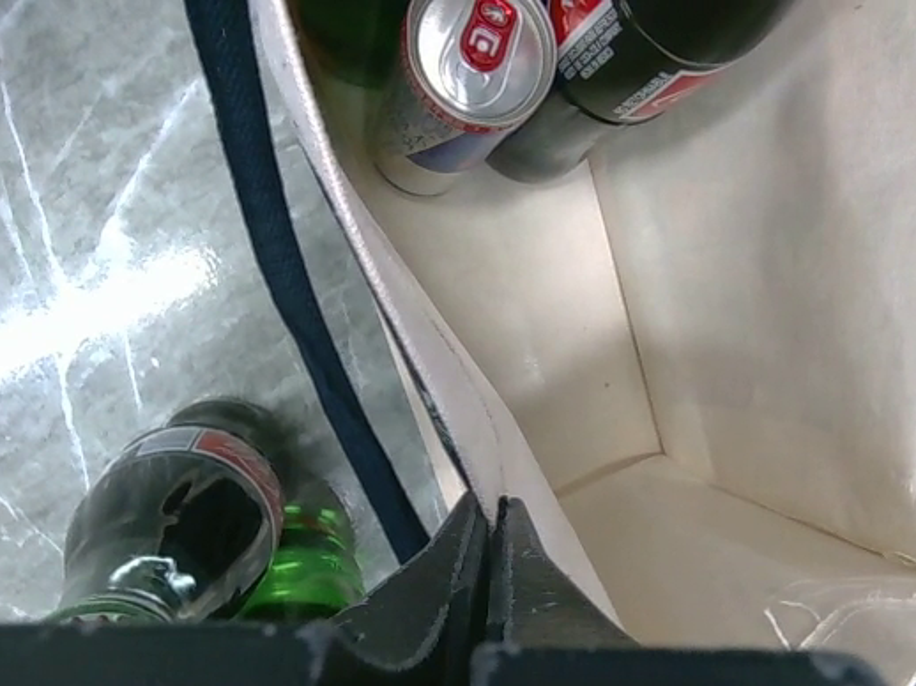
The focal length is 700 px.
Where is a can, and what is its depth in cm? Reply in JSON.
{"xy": [474, 75], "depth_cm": 22.9}
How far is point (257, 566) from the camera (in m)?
0.206
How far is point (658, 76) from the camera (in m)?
0.220
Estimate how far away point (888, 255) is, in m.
0.231
